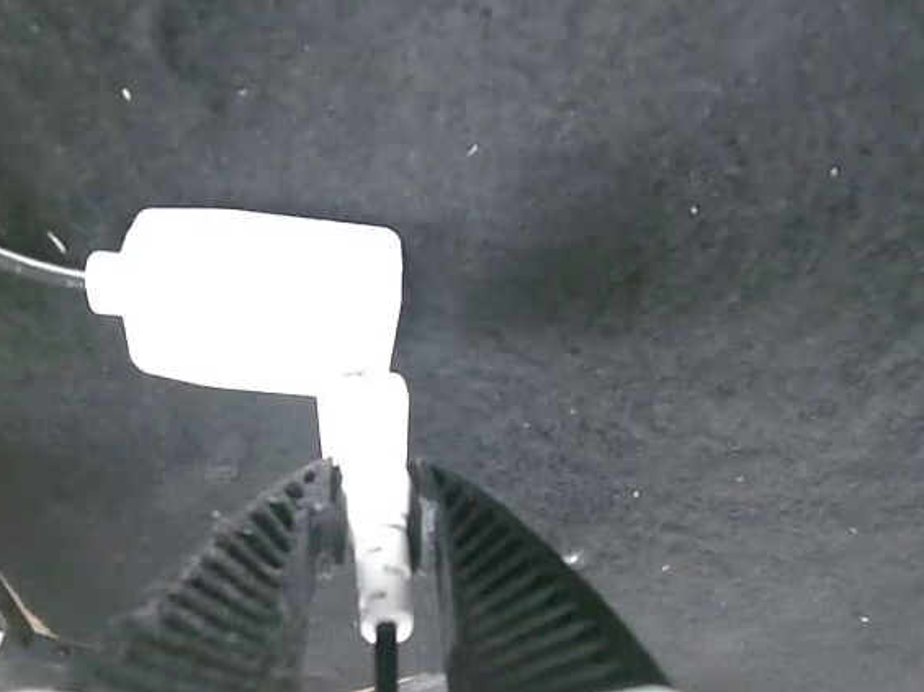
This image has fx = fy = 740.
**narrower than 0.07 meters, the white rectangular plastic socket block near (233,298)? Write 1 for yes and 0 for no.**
1

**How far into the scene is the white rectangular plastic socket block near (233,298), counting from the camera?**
About 5.2 inches

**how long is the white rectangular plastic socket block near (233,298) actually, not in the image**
About 2.2 inches

